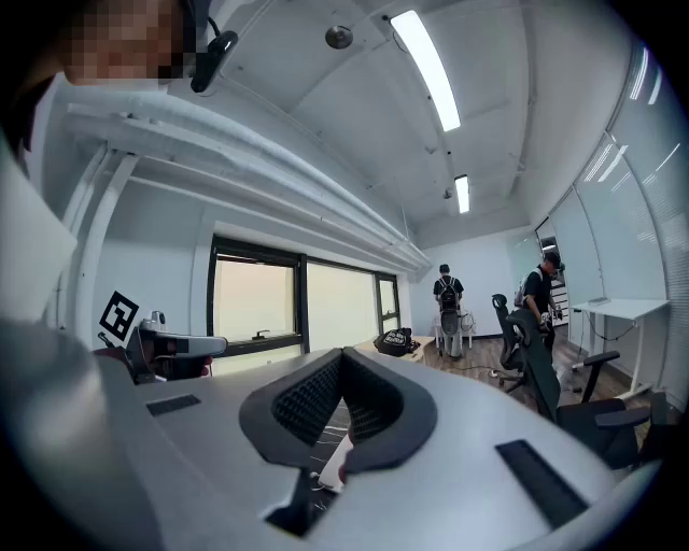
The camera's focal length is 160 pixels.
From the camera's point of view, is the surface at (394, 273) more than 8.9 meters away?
no
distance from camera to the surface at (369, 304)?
Around 284.2 centimeters.
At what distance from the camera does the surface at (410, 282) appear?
Estimated at 383.0 centimeters.
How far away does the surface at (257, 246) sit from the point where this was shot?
Roughly 139.8 centimeters from the viewpoint.
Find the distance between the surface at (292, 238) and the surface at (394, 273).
I get 288.1 centimeters.
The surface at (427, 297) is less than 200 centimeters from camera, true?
no
